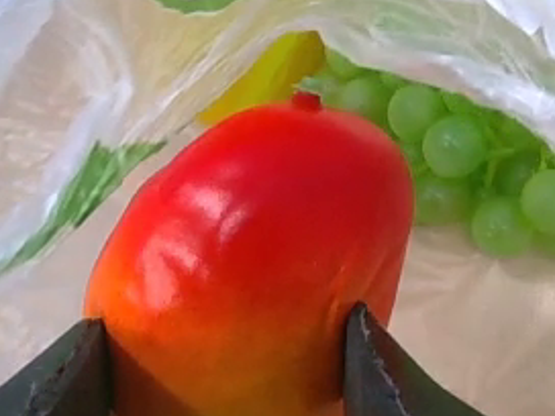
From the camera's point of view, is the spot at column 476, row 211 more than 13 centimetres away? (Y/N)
Y

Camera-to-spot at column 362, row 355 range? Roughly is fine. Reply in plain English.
12 centimetres, roughly.

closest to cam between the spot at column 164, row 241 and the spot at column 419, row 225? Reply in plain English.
The spot at column 164, row 241 is closest.

